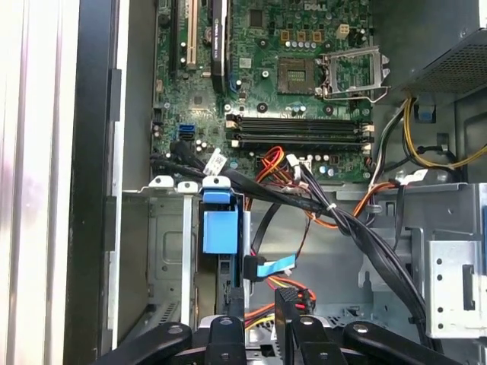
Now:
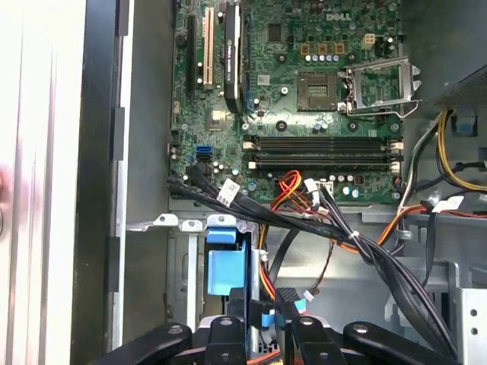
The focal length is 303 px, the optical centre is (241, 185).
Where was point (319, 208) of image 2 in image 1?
[300, 182]
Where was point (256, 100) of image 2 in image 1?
[239, 82]
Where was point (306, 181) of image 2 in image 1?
[288, 156]
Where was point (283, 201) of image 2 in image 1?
[265, 176]
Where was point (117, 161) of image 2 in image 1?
[114, 122]
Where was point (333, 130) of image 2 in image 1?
[310, 113]
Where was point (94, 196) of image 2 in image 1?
[91, 155]
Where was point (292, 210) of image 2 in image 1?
[274, 184]
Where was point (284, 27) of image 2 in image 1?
[266, 14]
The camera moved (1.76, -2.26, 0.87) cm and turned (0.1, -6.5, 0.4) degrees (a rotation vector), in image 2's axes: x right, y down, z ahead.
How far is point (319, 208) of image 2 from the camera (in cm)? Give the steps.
Match in image 1: (300, 182)
Lens distortion: small
Corrected for the turn = (300, 182) rotated by (-0.1, 6.5, -0.4) degrees = (337, 182)
Shift in y = 182 - 208 = -26 px
Pixels from centre = 182 - 185 = -3 px
Depth = (focal length × move down - pixels from centre × move ahead) / shift = (303 × (-2.26) - (-3) × 0.87) / (-26) = (-684.78 - (-2.61)) / (-26) = -682.17 / (-26) = 26.2 cm
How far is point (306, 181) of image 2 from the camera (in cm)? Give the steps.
Match in image 1: (288, 156)
Lens distortion: small
Corrected for the turn = (288, 156) rotated by (-0.1, 6.5, -0.4) degrees = (324, 155)
Shift in y = 155 - 181 = -26 px
Pixels from centre = 155 - 185 = -30 px
Depth = (focal length × move down - pixels from centre × move ahead) / shift = (303 × (-2.26) - (-30) × 0.87) / (-26) = (-684.78 - (-26.1)) / (-26) = -658.68 / (-26) = 25.3 cm
